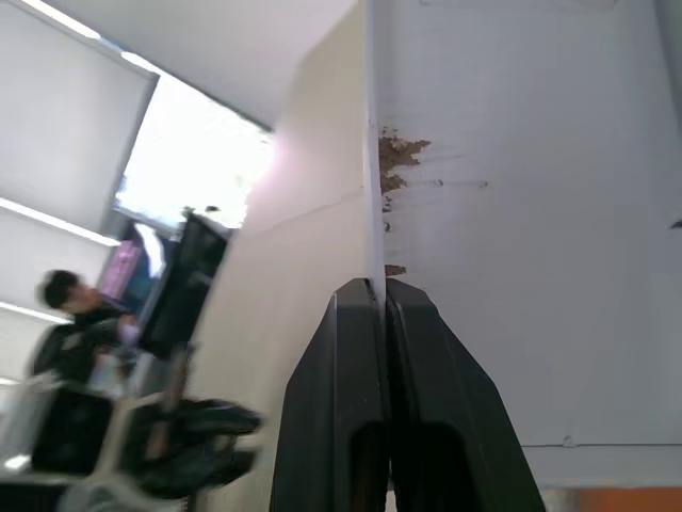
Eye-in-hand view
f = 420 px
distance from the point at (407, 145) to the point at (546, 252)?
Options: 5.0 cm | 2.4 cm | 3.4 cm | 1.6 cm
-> 5.0 cm
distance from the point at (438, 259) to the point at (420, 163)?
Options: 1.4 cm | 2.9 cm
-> 2.9 cm
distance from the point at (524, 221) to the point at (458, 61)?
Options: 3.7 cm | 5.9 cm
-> 5.9 cm
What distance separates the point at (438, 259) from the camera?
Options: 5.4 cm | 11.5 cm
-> 11.5 cm
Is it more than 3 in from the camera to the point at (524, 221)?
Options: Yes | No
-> Yes
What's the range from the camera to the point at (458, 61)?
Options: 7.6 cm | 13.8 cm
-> 13.8 cm
